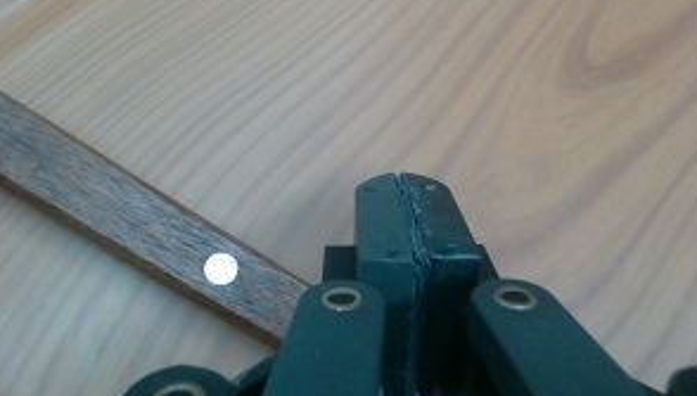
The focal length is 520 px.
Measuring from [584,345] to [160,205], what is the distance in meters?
0.081

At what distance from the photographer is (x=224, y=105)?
121 mm

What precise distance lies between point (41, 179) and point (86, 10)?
0.154ft

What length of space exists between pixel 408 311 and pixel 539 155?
7.1 cm

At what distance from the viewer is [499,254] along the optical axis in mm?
119

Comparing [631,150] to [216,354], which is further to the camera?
[631,150]

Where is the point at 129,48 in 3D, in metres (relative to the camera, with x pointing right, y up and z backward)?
(-0.052, 0.035, -0.122)

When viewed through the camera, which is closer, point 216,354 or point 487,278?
point 487,278

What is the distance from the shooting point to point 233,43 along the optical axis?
0.128 metres

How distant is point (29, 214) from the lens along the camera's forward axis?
10.5cm

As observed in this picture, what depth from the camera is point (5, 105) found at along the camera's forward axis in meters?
0.106

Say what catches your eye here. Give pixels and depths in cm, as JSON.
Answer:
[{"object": "dark wooden handle", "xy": [122, 212], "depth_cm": 10.2}]

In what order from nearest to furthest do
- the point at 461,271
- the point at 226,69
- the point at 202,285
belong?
the point at 461,271, the point at 202,285, the point at 226,69

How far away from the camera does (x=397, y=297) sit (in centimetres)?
7.8

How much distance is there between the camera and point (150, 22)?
12.6cm

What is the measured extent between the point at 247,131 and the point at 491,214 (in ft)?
0.199

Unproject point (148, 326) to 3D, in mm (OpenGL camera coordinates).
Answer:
(-40, -26, -101)

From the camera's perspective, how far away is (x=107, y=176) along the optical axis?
104 millimetres
